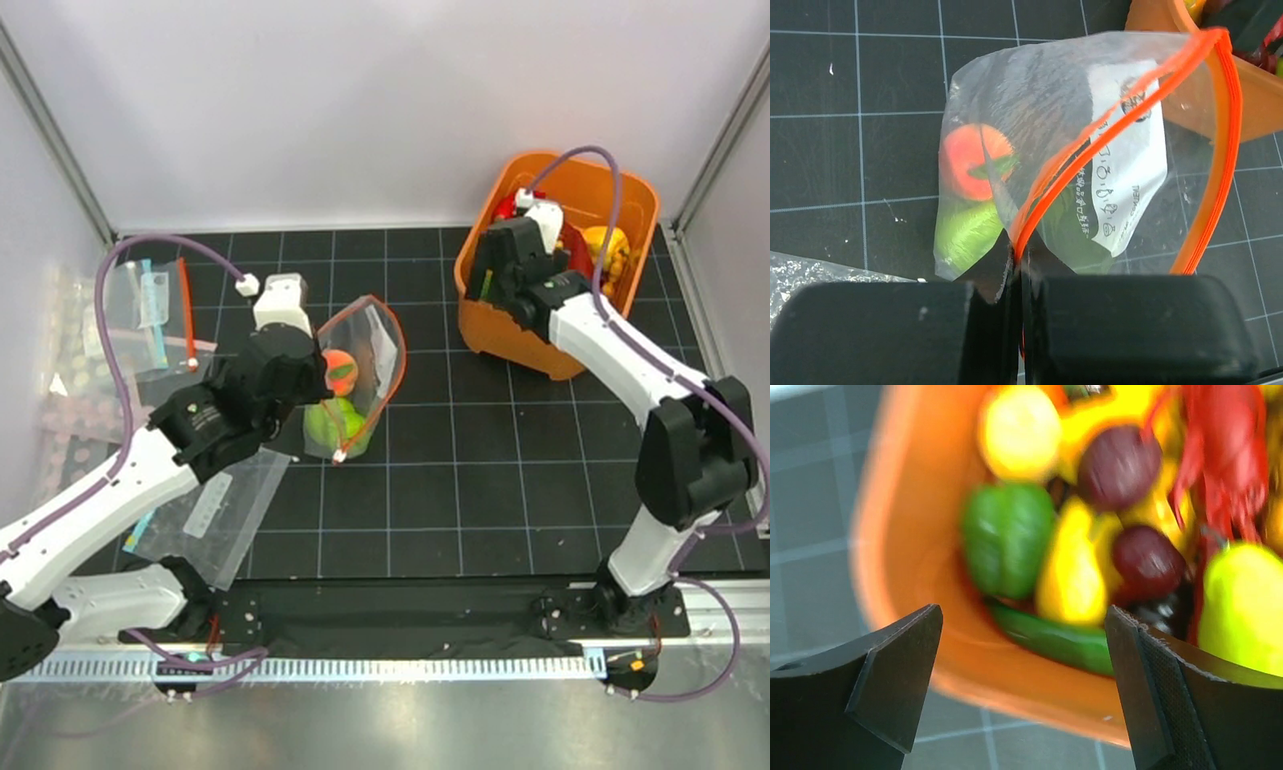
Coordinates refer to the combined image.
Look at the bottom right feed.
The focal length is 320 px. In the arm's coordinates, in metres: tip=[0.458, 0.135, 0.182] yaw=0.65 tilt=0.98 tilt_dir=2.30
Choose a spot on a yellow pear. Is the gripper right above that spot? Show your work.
Yellow pear: at (1071, 577)
Going straight down, the gripper lands at: (1037, 612)
Offset right in the picture: about 0.025 m
Offset up in the picture: about 0.024 m
Picture right, in the arm's axes = (cos(yaw), sin(yaw)) = (cos(0.65), sin(0.65)) = (0.796, 0.605)
Picture up, in the arm's axes = (-sin(yaw), cos(yaw)) = (-0.605, 0.796)
Move = offset right * picture right + offset up * picture up = 0.025 * (0.796, 0.605) + 0.024 * (-0.605, 0.796) = (0.005, 0.034) m
New position = tip + move = (0.458, 0.135) + (0.005, 0.034) = (0.463, 0.169) m
Length of the move = sqrt(0.005^2 + 0.034^2) = 0.034 m
Lined up (within 0.02 m)? 0.034 >= 0.02, so no
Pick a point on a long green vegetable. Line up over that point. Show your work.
Long green vegetable: at (1051, 637)
Going straight down, the gripper lands at: (1037, 612)
Offset right in the picture: about 0.011 m
Offset up in the picture: about -0.017 m
Picture right, in the arm's axes = (cos(yaw), sin(yaw)) = (cos(0.65), sin(0.65)) = (0.796, 0.605)
Picture up, in the arm's axes = (-sin(yaw), cos(yaw)) = (-0.605, 0.796)
Move = offset right * picture right + offset up * picture up = 0.011 * (0.796, 0.605) + (-0.017) * (-0.605, 0.796) = (0.019, -0.007) m
New position = tip + move = (0.458, 0.135) + (0.019, -0.007) = (0.477, 0.128) m
Length of the move = sqrt(0.019^2 + (-0.007)^2) = 0.02025 m
Already lined up (within 0.02 m)? 0.02025 >= 0.02, so no
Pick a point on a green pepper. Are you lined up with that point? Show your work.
Green pepper: at (1007, 537)
Going straight down, the gripper lands at: (1037, 612)
Offset right in the picture: about -0.021 m
Offset up in the picture: about 0.053 m
Picture right, in the arm's axes = (cos(yaw), sin(yaw)) = (cos(0.65), sin(0.65)) = (0.796, 0.605)
Picture up, in the arm's axes = (-sin(yaw), cos(yaw)) = (-0.605, 0.796)
Move = offset right * picture right + offset up * picture up = -0.021 * (0.796, 0.605) + 0.053 * (-0.605, 0.796) = (-0.049, 0.029) m
New position = tip + move = (0.458, 0.135) + (-0.049, 0.029) = (0.409, 0.164) m
Length of the move = sqrt((-0.049)^2 + 0.029^2) = 0.057 m
Lined up (within 0.02 m)? 0.057 >= 0.02, so no
